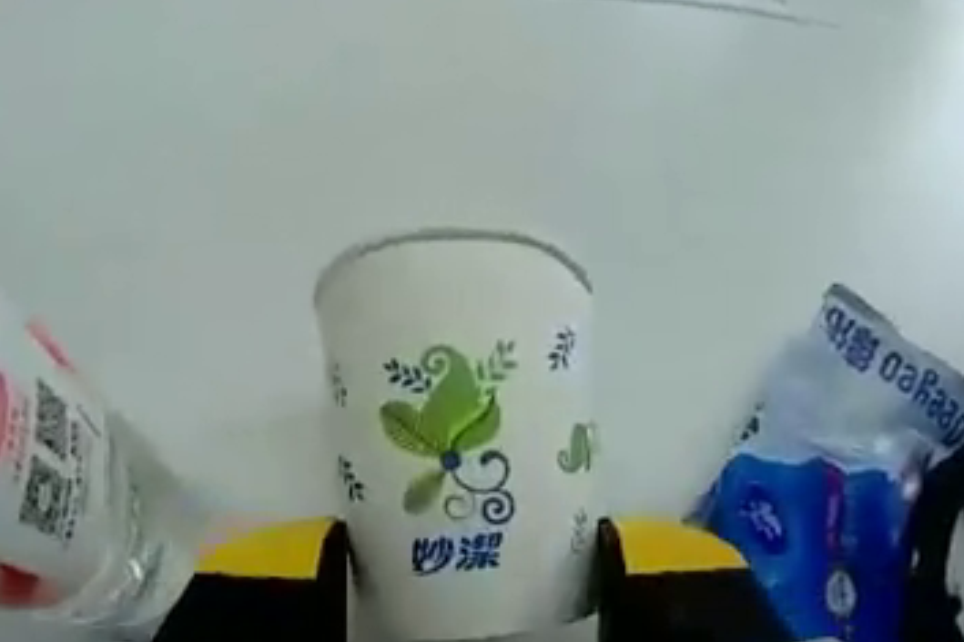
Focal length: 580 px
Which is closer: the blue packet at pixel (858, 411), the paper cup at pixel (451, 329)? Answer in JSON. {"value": "paper cup"}
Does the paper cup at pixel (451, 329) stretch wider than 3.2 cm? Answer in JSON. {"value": true}
